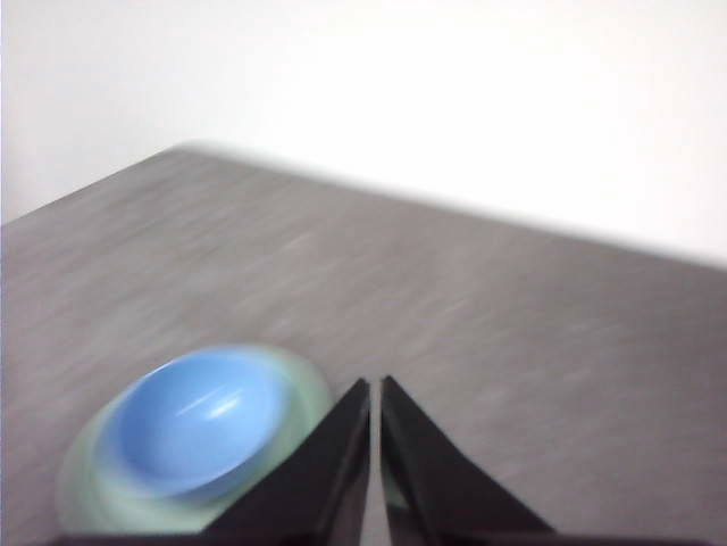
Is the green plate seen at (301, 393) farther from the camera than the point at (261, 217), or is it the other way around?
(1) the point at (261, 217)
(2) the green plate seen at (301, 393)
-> (1) the point at (261, 217)
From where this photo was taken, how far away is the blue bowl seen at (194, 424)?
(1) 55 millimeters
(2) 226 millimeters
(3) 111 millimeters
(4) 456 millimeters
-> (4) 456 millimeters
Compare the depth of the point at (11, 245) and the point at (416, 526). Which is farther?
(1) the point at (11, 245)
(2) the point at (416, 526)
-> (1) the point at (11, 245)
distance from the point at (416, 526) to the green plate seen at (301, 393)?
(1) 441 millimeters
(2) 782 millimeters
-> (1) 441 millimeters
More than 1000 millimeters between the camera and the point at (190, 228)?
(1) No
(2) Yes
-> (1) No
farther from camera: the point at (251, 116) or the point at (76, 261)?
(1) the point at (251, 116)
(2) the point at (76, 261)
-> (1) the point at (251, 116)
